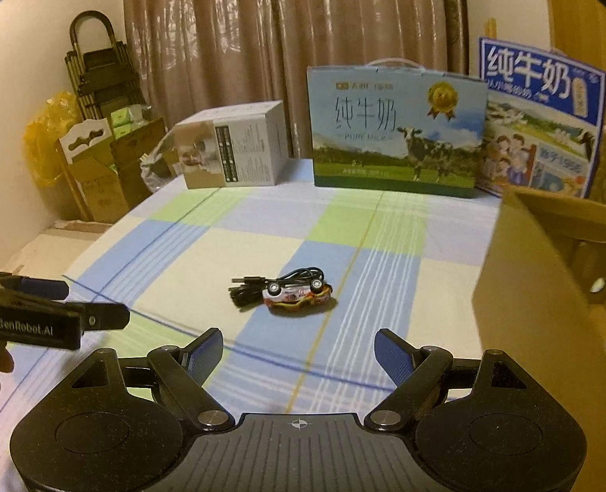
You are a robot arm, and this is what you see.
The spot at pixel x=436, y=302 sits 26 cm from the camera.
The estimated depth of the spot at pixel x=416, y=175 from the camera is 43 cm.
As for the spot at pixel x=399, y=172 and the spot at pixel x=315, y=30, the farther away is the spot at pixel x=315, y=30.
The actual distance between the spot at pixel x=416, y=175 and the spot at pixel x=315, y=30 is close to 110 cm.
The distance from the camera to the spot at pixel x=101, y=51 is 117 cm.
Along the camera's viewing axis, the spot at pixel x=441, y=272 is 30 cm out.
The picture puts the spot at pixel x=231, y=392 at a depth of 21 cm.
